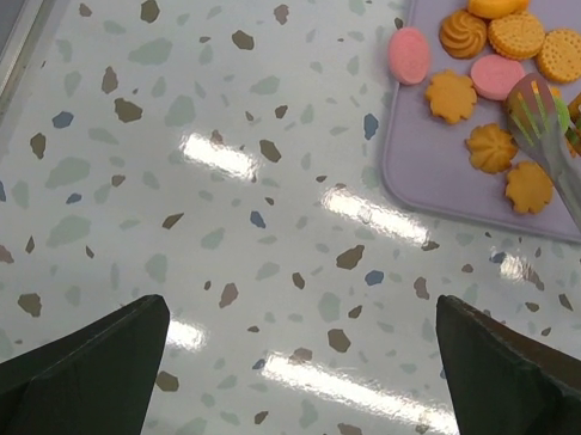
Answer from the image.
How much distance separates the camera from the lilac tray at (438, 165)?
Approximately 15.0 inches.
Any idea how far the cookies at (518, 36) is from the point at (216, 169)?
Approximately 10.6 inches.
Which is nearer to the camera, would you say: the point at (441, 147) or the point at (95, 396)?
The point at (95, 396).
